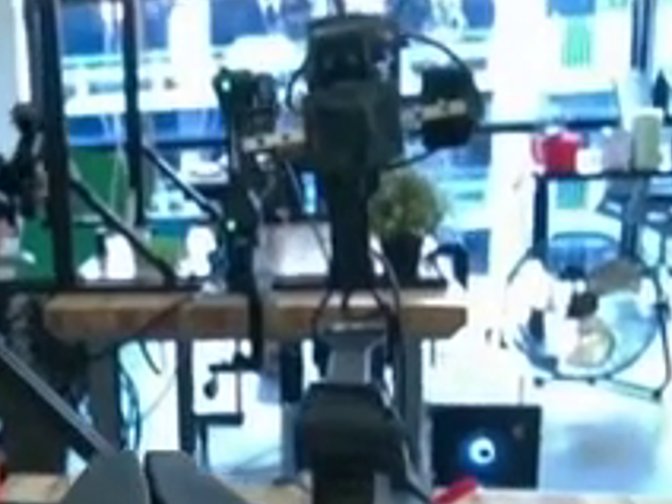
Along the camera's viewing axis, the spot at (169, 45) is 4.661 meters out.
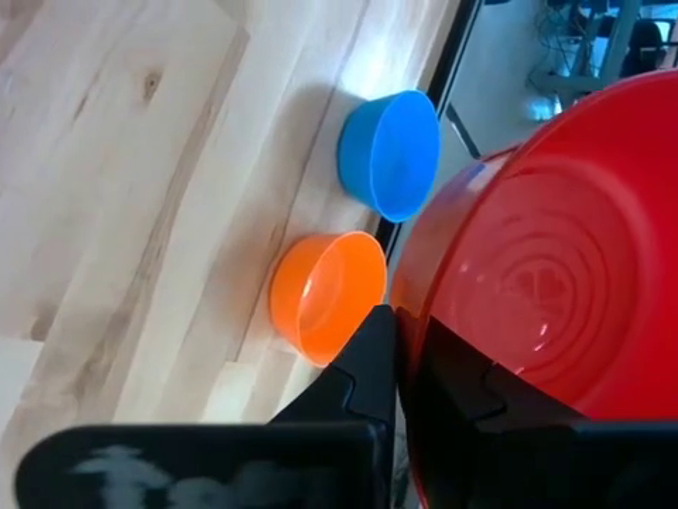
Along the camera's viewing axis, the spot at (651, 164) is 0.116 meters out.
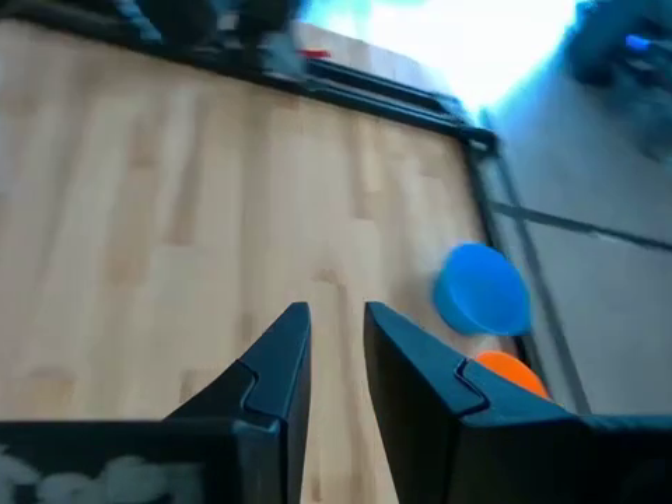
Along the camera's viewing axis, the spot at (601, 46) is 3.218 meters out.
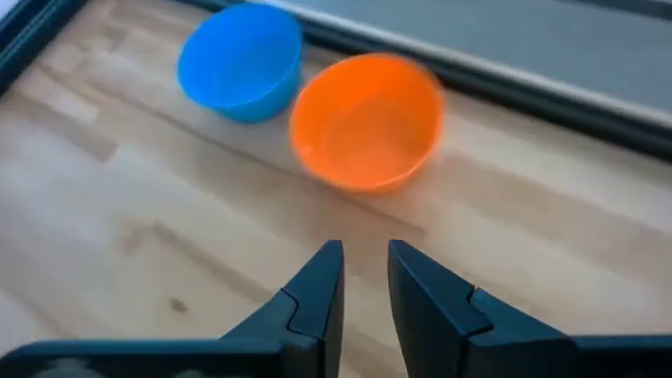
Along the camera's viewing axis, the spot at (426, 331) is 0.078 meters out.
